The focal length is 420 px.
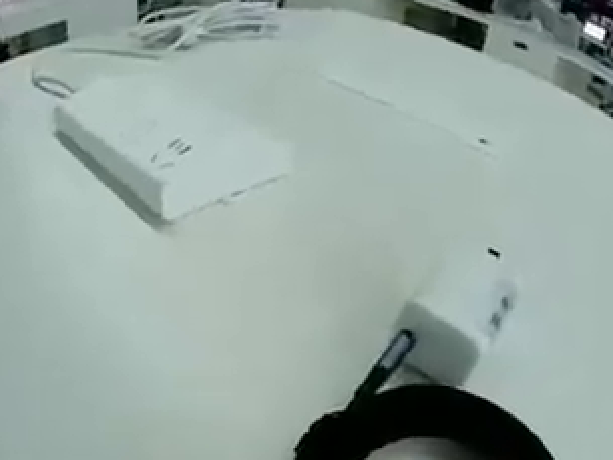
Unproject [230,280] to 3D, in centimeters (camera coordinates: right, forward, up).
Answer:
(-3.7, 20.3, -2.4)

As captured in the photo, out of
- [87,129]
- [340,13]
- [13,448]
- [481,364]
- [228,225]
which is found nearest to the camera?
[13,448]

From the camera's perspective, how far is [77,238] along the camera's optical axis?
0.718 ft

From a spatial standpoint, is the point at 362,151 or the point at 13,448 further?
the point at 362,151

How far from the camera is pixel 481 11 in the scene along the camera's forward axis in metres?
2.616

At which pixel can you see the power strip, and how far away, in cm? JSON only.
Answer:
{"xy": [173, 143], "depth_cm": 24.4}

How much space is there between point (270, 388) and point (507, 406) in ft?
0.342

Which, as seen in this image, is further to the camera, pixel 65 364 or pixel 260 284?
pixel 260 284

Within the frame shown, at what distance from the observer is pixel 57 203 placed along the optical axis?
0.245 m

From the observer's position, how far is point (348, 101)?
43.2cm

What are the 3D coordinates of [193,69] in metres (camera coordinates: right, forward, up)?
(-0.136, 0.487, 0.203)

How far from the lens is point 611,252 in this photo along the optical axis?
0.921ft

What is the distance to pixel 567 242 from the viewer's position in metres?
0.276

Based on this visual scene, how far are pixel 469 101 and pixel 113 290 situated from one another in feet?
1.607

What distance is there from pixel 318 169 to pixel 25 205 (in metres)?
0.206

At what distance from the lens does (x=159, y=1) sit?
3.817 meters

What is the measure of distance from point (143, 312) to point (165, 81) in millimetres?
348

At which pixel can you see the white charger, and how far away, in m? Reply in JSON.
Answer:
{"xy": [459, 320], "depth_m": 0.140}

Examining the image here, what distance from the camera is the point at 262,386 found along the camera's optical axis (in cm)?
15.7
